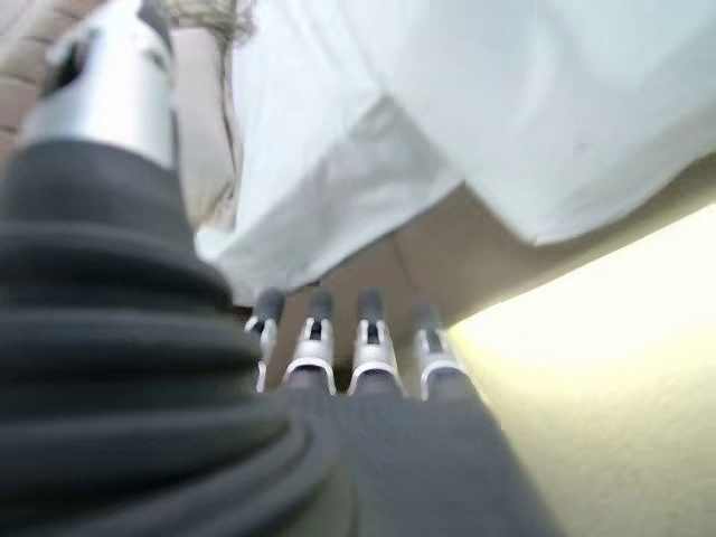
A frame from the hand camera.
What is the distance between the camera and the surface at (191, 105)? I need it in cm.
73.2 cm.

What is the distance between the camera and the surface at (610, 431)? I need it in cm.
43.5 cm.

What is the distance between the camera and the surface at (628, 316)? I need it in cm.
45.1 cm.

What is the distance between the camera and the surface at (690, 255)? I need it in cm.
41.6 cm.

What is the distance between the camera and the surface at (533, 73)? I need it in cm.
24.6 cm.

